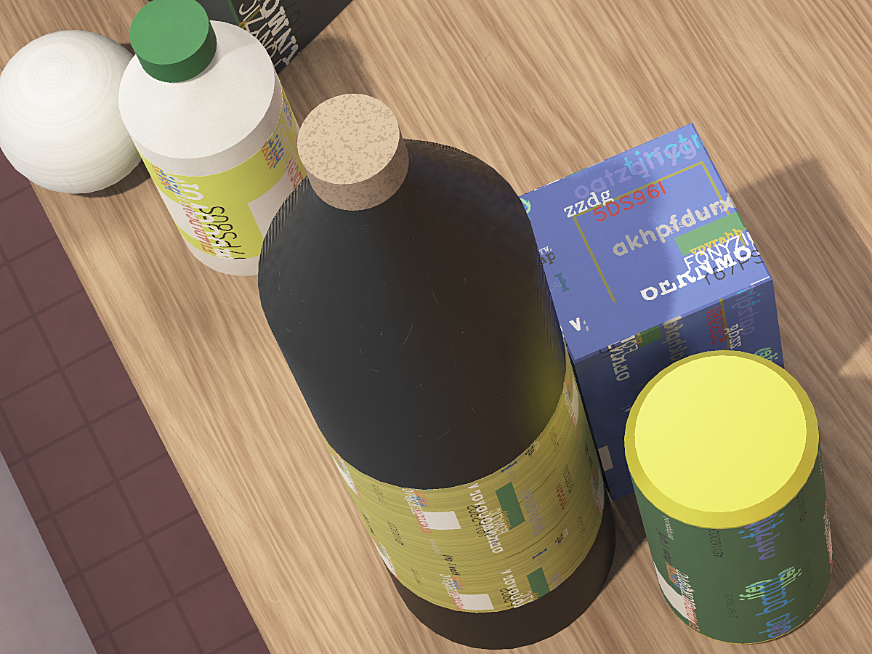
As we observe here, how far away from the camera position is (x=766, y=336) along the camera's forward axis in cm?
104.7

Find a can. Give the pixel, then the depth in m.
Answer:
(732, 495), 0.980 m

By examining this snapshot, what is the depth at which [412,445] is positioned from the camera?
3.053ft

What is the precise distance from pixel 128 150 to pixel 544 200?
218 millimetres

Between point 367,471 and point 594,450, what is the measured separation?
12.3 cm

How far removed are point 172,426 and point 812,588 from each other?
0.27 meters

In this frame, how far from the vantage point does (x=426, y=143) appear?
35.52 inches

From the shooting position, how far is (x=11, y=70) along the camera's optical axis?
1.18 m

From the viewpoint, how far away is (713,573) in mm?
1019

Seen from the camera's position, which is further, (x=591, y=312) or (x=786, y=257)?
(x=786, y=257)

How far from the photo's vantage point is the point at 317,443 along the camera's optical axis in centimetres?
115.0

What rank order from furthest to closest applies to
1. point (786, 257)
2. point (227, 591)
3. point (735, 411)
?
point (227, 591)
point (786, 257)
point (735, 411)

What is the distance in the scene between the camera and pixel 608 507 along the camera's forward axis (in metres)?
1.09

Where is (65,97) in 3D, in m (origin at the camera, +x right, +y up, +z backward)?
(-0.147, 0.091, -1.163)

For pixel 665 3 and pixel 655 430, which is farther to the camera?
pixel 665 3

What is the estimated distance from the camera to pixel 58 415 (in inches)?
79.73

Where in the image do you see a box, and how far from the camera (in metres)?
(647, 277), 1.018 metres

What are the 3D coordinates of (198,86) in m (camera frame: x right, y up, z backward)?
(-0.088, 0.089, -1.087)

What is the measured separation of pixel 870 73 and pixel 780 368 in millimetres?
224
